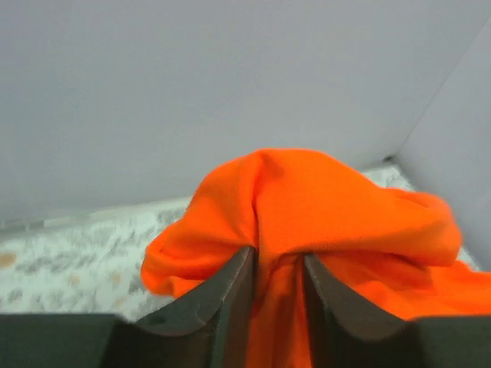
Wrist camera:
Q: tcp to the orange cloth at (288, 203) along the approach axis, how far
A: Around 0.3 inches.
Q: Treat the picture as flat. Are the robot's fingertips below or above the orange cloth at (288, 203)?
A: Below.
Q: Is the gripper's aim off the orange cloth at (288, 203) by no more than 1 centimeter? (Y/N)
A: N.
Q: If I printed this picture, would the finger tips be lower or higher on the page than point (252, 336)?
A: Higher.
